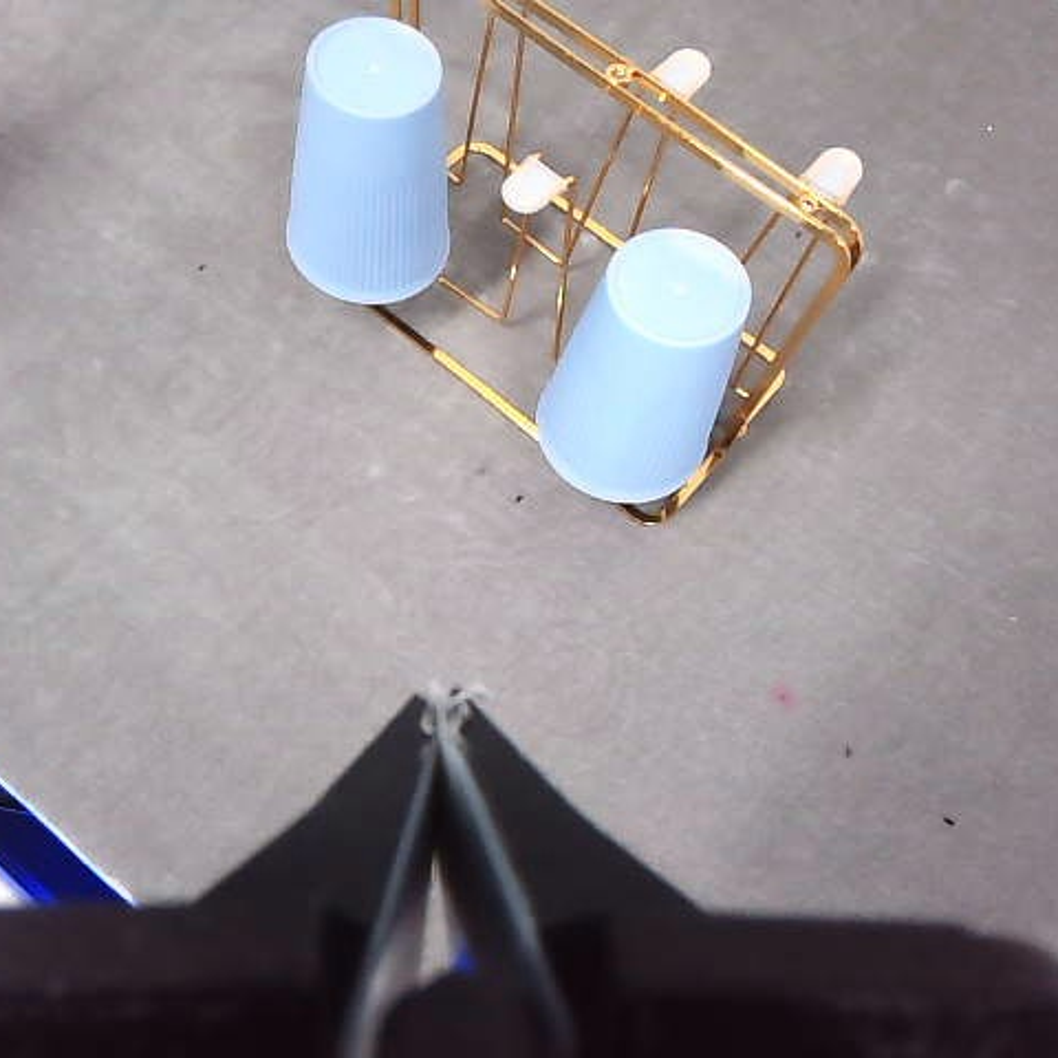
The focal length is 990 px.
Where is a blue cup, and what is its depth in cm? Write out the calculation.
Position in the image: (366, 232)
Edge pixels: (296, 160), (444, 160)
Size in the image = 444 − 296 = 148 px
Real size ≈ 6.3 cm
Depth = focal length × real size / size in the image = 990 × 6.3 / 148 = 42.1 cm
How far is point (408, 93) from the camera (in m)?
0.40
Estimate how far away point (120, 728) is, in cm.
44.8
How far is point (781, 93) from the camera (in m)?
0.62
